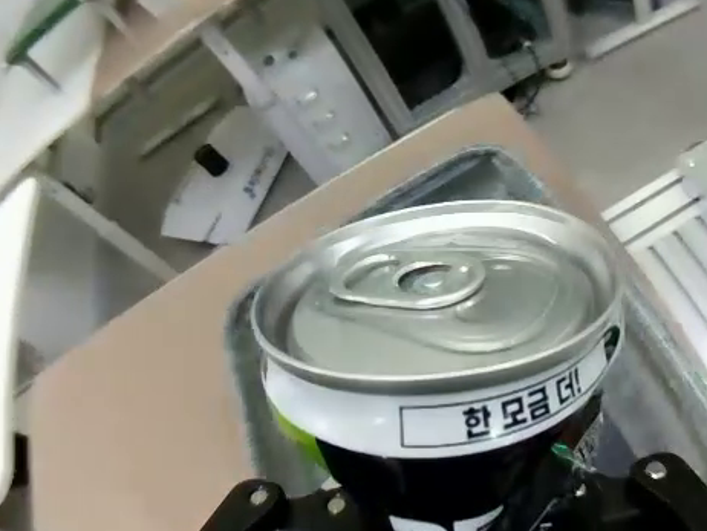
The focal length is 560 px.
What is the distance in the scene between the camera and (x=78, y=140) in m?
2.650

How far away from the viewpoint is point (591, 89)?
1488 millimetres

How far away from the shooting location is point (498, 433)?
85 millimetres

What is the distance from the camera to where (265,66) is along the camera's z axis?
59.37 inches

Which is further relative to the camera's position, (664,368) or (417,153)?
(417,153)

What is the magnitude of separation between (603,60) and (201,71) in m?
1.972

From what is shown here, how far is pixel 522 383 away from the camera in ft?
0.280

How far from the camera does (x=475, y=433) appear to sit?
0.279ft

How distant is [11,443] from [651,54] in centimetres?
181.4

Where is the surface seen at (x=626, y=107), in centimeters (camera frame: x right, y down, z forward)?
(76.7, -45.0, 139.6)

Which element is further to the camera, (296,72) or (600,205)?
(296,72)

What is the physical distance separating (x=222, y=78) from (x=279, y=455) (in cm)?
248.7

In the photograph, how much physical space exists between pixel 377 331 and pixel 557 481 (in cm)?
4.4

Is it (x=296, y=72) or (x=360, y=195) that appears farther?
(x=296, y=72)

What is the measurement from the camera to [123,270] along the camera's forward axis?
2.060m

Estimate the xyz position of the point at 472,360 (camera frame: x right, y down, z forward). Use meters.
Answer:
(0.019, 0.015, 0.089)

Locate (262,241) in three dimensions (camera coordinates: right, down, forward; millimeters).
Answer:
(-83, -22, 501)

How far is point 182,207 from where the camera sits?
6.353ft

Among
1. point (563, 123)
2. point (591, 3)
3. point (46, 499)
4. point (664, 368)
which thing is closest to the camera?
point (664, 368)

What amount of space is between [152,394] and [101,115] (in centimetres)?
299.1

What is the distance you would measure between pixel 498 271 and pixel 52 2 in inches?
57.75

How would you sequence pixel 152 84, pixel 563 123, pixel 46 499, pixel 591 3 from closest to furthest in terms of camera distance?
pixel 46 499 < pixel 563 123 < pixel 591 3 < pixel 152 84

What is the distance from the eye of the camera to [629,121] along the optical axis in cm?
137.2
